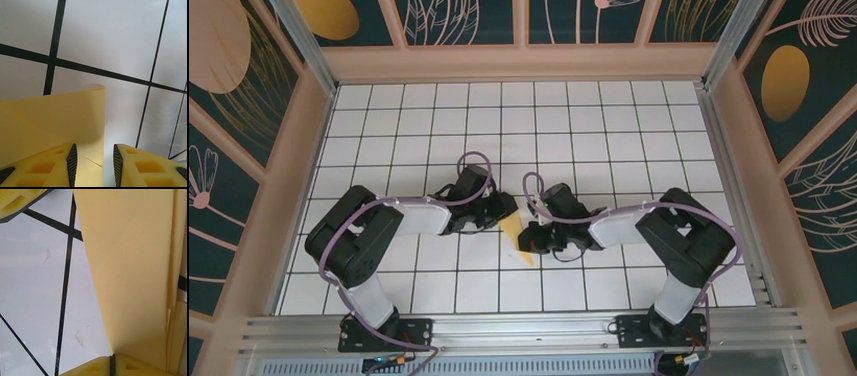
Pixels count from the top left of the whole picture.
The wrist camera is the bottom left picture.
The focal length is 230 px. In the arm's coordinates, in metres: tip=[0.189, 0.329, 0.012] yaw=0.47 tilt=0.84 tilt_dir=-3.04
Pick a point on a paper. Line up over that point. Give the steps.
Paper: pixel (126, 260)
Going straight down, the gripper lands at: (120, 365)
Offset right in the image ≈ 0.007 m
Offset up in the image ≈ 0.045 m
Image right, in the arm's axes = (cos(yaw), sin(yaw)) = (cos(0.47), sin(0.47)) = (0.892, 0.453)
Image up, in the arm's axes = (-sin(yaw), cos(yaw)) = (-0.453, 0.892)
Move = offset right × image right + offset up × image up = 0.007 × (0.892, 0.453) + 0.045 × (-0.453, 0.892) = (-0.014, 0.043) m
Target = tip + move = (0.189, 0.329) + (-0.014, 0.043) = (0.175, 0.372) m
Distance to move = √((-0.014)² + 0.043²) = 0.045 m
Lined up before moving (within 0.02 m)? 0.045 ≥ 0.02, so no
